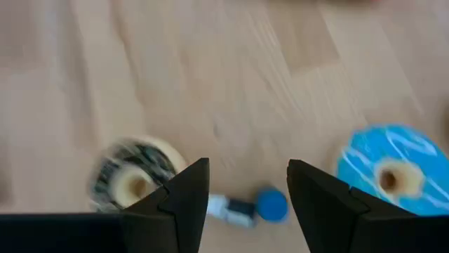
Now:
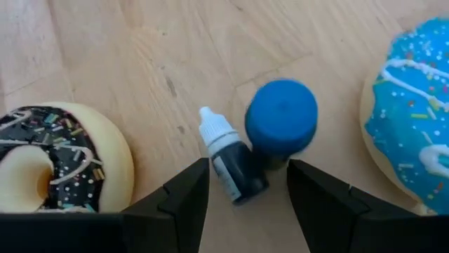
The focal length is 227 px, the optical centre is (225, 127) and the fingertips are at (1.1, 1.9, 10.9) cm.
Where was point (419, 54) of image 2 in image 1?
[363, 150]
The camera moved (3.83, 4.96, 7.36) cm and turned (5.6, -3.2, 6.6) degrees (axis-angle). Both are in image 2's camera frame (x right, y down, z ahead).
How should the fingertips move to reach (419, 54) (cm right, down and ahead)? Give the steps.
In image 1: (363, 150)
Lens distortion: small
With the camera's turn undone = (363, 150) rotated by (-5.6, 3.2, -6.6) degrees = (386, 156)
Disparity in y = 156 - 54 = 102 px
Pixels from centre = 156 - 127 = 29 px
Depth = (focal length × move down - pixels from centre × move ahead) / disparity = (227 × 4.96 - 29 × 7.36) / 102 = (1125.92 - 213.44) / 102 = 912.48 / 102 = 8.9 cm
Right of the camera ≈ 7.7 cm
Down from the camera ≈ -3.0 cm
Offset = (right, down, depth) - fingertips = (7.7, -3.0, 8.9) - (1.1, 1.9, 10.9) = (6.6, -4.9, -2.0) cm
Between the fingers? no
